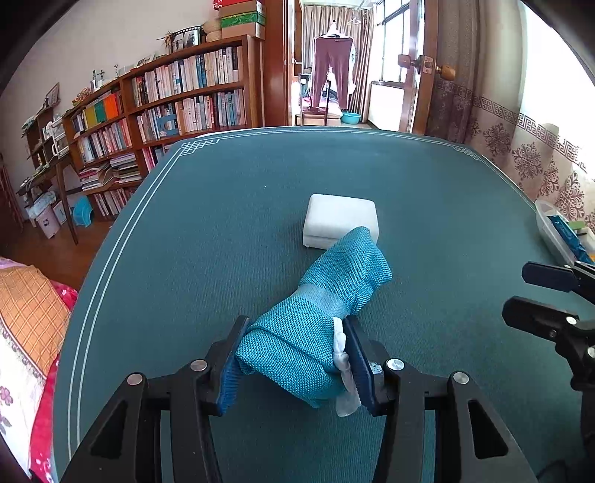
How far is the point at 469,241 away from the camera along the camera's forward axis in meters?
0.207

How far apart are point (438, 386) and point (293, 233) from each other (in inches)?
6.73

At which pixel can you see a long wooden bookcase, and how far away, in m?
(179, 107), 0.946 m

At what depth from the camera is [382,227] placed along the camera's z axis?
0.217 m

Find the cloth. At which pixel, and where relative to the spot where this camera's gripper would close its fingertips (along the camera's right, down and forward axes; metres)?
(316, 316), offset (0.008, -0.009, -0.025)

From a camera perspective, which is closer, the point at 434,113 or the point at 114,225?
the point at 114,225

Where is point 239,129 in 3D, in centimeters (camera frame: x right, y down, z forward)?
(-31.6, -69.8, 103.5)

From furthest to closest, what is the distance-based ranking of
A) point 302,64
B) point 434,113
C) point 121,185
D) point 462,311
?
point 302,64 → point 121,185 → point 434,113 → point 462,311

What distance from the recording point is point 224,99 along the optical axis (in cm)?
93.5

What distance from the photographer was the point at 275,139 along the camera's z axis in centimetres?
37.7

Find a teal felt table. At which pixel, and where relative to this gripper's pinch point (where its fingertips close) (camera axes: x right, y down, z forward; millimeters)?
(230, 223), offset (-68, -73, 89)

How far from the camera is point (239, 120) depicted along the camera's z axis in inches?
40.52

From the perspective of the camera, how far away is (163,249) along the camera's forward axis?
19.6 cm

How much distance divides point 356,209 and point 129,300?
0.213m

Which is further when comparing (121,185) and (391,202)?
(121,185)

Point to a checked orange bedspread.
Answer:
[25,308]

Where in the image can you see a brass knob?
(446,70)

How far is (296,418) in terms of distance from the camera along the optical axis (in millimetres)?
108

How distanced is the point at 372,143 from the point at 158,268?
0.405 metres

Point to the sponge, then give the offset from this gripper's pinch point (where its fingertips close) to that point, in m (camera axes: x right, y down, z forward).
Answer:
(340, 219), offset (0.033, -0.068, 0.049)

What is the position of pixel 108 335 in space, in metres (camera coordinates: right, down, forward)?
(-0.156, 0.061, 0.132)

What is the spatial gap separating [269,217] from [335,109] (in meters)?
3.112

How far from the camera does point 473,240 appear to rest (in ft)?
0.685
